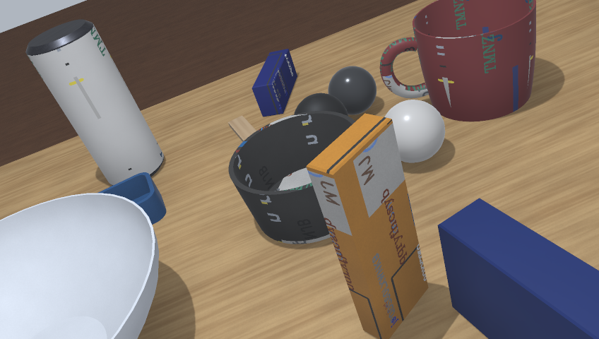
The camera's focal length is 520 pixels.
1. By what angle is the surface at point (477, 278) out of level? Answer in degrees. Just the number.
90
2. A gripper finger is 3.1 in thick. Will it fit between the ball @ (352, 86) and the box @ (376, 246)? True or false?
true
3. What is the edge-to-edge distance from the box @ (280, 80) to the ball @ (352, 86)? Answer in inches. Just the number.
2.0
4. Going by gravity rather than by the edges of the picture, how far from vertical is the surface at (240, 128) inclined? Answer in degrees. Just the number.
89
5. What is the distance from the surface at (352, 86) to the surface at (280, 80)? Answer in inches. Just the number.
3.6
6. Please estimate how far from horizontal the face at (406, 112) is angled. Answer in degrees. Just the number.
20
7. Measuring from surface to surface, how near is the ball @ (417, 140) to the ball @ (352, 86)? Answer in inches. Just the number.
1.9
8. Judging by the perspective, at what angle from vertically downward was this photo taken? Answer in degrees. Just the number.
56
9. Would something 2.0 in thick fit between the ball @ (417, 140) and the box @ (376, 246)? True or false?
true
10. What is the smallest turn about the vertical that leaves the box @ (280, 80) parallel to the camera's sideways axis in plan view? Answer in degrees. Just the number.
79
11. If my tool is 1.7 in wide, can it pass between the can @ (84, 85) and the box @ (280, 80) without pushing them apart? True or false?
true
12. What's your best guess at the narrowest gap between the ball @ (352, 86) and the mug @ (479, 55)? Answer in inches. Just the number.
0.6
